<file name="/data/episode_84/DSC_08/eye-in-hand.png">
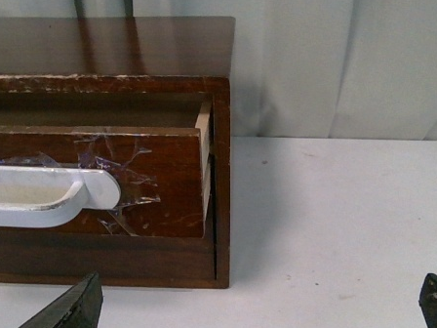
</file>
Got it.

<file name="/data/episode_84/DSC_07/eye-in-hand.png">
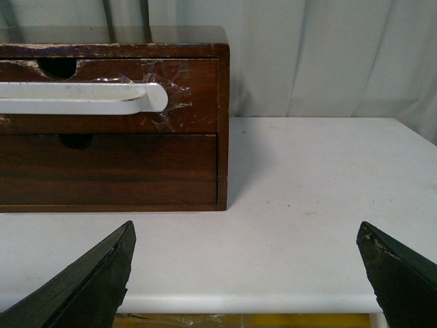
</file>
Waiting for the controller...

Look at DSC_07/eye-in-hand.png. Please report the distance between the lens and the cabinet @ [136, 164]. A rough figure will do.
approx. 33 centimeters
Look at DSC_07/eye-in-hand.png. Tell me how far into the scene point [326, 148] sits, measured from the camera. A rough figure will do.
approx. 54 centimeters
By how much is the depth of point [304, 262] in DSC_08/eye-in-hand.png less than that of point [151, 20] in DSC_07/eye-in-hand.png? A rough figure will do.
11 centimeters
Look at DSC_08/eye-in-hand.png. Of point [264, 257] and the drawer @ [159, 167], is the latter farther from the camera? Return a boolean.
false
